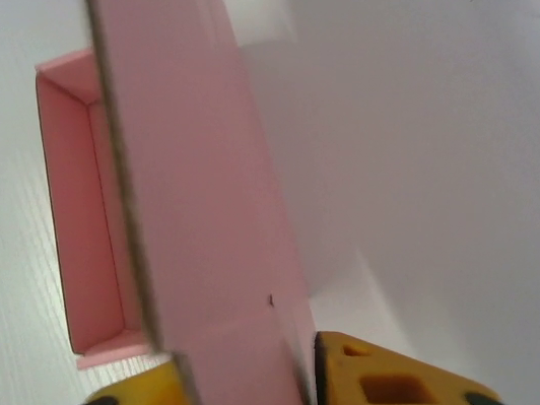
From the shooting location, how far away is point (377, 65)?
0.712 ft

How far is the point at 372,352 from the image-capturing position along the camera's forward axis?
7.9cm

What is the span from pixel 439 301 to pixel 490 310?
0.024 metres

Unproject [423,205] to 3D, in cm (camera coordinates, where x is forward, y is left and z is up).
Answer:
(19.7, -7.8, -0.2)

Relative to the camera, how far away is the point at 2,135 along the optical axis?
25.3 centimetres

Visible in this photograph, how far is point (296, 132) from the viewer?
0.714ft

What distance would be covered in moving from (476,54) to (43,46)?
0.867ft

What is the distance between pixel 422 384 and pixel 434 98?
0.578 ft

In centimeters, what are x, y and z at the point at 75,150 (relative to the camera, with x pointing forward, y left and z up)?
(21.5, 10.3, 2.8)

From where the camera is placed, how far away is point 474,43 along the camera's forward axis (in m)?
0.209

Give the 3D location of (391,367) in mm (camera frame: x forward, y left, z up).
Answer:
(72, -23, -31)

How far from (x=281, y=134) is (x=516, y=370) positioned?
6.41 inches

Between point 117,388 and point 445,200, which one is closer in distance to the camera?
point 117,388

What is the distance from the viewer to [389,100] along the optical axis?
21.1 cm

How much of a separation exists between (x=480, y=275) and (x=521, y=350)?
3.8 centimetres

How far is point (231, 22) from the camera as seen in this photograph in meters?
0.239

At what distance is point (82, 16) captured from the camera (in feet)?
0.857

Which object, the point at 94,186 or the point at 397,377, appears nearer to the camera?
the point at 397,377

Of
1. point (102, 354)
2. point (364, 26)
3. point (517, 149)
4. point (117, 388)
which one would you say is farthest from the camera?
point (364, 26)

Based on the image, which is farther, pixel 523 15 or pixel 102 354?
pixel 523 15

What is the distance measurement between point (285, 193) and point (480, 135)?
4.15 inches

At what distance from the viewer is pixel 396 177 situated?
203mm

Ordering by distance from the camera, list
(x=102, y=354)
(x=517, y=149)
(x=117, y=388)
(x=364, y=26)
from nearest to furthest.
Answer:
1. (x=117, y=388)
2. (x=102, y=354)
3. (x=517, y=149)
4. (x=364, y=26)
